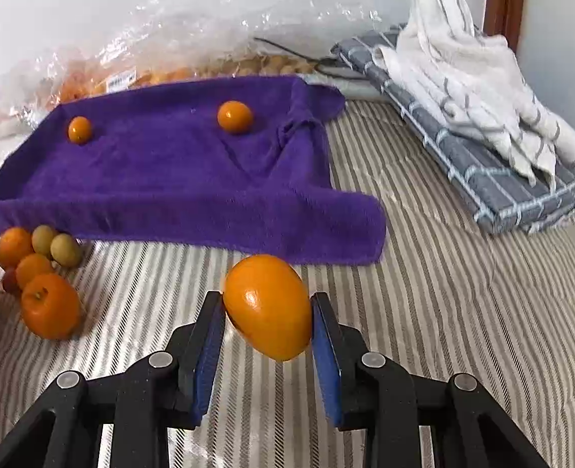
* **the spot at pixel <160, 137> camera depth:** 29.3cm
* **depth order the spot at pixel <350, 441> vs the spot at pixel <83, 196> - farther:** the spot at pixel <83, 196>
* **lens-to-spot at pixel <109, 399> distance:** 6.2cm
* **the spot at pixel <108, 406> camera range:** 6.1cm
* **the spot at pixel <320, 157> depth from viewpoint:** 22.3cm
